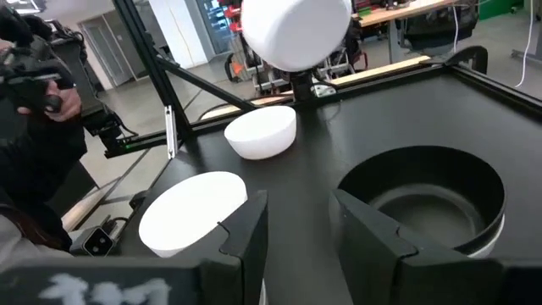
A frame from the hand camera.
> Distance from the jaw tips to the black bowl @ x=423, y=199 along the approach axis?
A: 21.4 centimetres
B: 11.9 centimetres
A
> Relative to the TCP, is the black bowl @ x=423, y=199 off to the right?
A: No
B: Yes
B
> In the hand cam, gripper up or down to aim squarely at the black bowl @ x=423, y=199?
A: up
B: down
B
